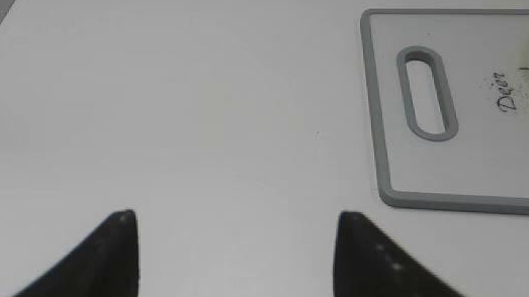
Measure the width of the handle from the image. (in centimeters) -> 4.3cm
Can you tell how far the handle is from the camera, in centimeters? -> 47.4cm
